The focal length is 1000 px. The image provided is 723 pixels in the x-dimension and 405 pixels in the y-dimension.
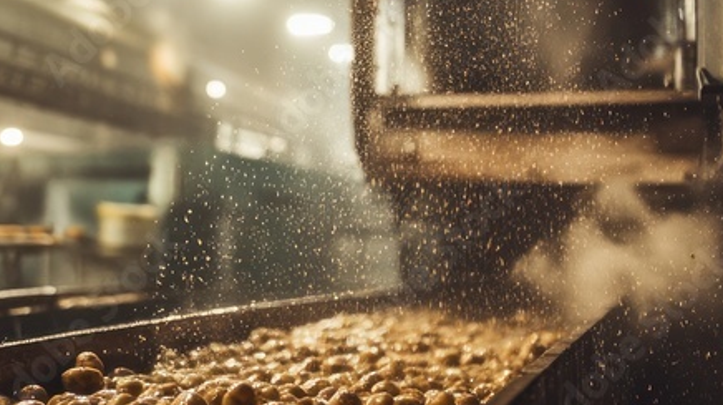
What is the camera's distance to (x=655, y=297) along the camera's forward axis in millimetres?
6932

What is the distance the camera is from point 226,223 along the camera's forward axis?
373 inches

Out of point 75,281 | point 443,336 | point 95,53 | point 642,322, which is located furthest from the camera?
point 95,53

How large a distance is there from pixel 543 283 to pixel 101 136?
1322 cm

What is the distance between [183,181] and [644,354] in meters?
5.15

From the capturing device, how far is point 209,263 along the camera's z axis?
9117mm

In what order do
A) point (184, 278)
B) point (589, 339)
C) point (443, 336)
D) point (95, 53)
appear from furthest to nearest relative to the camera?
point (95, 53), point (184, 278), point (443, 336), point (589, 339)

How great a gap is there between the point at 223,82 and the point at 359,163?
11.1m

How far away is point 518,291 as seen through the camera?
7517 mm

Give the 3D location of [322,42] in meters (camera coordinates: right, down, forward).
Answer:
(-0.98, -3.88, 24.42)

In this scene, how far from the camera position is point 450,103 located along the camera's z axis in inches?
260

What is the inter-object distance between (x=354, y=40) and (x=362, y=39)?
2.3 inches

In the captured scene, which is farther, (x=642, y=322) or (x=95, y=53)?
(x=95, y=53)

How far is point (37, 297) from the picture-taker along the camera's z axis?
19.4ft

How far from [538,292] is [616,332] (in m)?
3.03

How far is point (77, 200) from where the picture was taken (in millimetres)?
10725

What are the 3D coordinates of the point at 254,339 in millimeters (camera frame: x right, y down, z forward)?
(-534, 681, 4917)

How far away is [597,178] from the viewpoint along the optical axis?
6.74m

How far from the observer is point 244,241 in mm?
9799

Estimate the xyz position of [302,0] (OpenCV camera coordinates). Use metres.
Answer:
(-1.19, -3.97, 19.83)

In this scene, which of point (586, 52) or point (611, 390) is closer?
point (611, 390)

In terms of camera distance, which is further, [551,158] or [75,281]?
[75,281]

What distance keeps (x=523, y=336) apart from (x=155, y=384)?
2.60 m
